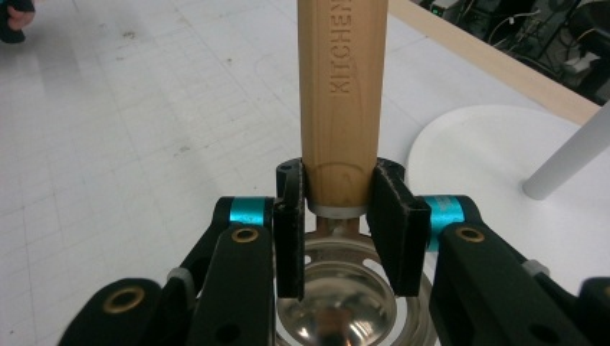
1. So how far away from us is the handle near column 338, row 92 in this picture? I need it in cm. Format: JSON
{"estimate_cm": 9.2}
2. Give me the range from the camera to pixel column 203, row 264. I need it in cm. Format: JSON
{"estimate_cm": 7.2}
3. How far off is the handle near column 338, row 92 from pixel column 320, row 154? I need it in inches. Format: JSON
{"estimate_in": 0.8}
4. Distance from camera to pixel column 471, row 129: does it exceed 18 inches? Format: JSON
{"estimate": false}
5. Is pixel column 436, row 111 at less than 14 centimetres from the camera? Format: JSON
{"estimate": false}
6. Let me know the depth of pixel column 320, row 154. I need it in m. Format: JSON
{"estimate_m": 0.099}
